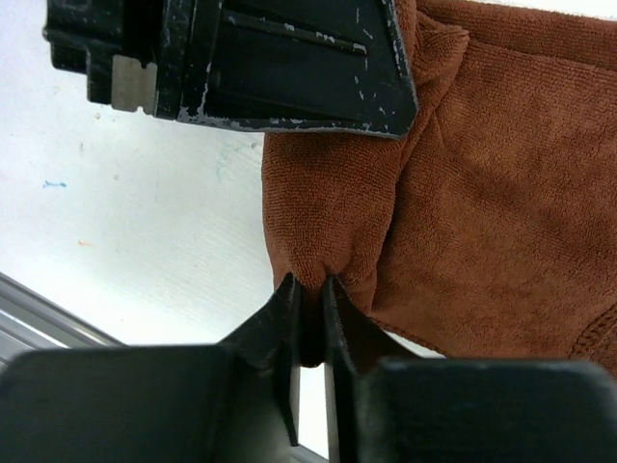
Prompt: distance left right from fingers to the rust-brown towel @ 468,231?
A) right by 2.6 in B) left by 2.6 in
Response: A

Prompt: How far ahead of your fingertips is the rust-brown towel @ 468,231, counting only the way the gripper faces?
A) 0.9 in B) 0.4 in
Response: A

